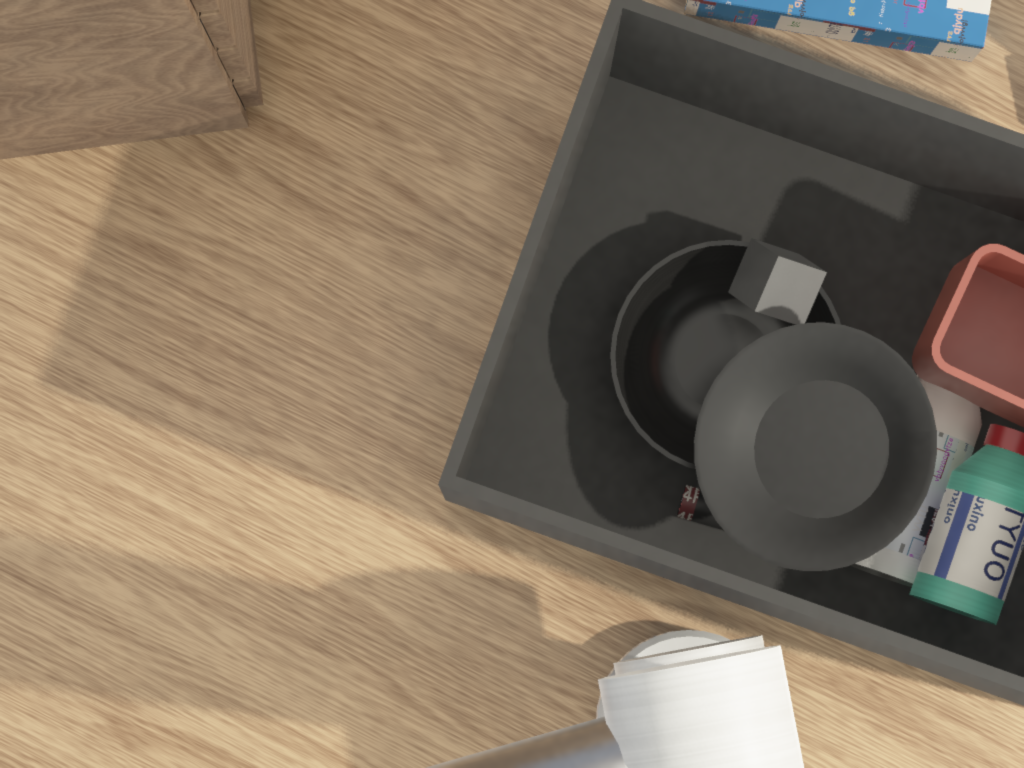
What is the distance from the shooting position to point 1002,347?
188.9 centimetres

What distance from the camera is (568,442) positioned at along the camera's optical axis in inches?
76.02

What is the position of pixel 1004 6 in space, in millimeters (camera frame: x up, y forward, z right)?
(244, 1957, 318)

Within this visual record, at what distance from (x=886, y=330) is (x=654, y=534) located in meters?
0.198

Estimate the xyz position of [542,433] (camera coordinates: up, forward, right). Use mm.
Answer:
(-32, 1931, 19)

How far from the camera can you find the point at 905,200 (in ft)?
6.377

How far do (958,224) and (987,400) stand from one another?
5.89 inches

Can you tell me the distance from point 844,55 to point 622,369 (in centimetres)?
25.5

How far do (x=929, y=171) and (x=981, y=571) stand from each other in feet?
0.831

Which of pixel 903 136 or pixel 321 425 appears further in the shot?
pixel 321 425

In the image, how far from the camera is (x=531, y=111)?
1951 millimetres

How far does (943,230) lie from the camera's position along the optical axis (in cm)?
194.2

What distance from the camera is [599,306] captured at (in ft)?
6.357

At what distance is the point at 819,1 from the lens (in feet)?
6.247

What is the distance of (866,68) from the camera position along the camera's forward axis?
1953 millimetres

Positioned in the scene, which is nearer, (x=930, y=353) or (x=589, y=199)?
(x=930, y=353)

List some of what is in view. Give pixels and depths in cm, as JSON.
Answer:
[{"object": "bottle", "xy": [977, 531], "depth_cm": 183.6}, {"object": "plate", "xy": [815, 446], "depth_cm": 183.8}]

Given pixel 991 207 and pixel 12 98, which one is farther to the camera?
pixel 991 207
